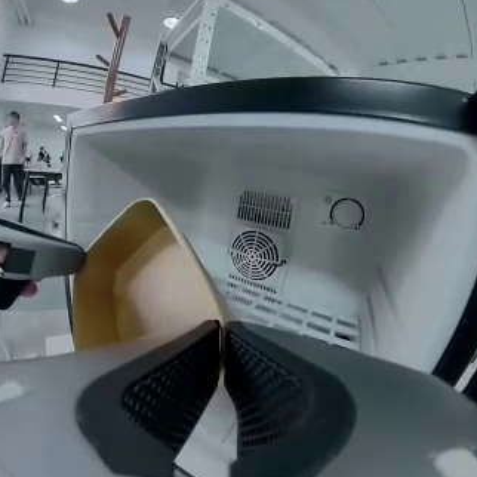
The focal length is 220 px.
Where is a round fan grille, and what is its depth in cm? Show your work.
Location: (257, 257)
Edges: (236, 237), (273, 274)
Size in the image = √((273 − 236)² + (274 − 237)²) = 52 px
Actual size ≈ 8.2 cm
Depth = focal length × actual size / size in the image = 220 × 8.2 / 52 = 34.7 cm
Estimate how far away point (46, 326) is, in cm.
104.2
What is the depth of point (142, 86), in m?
5.38
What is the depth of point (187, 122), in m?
0.15
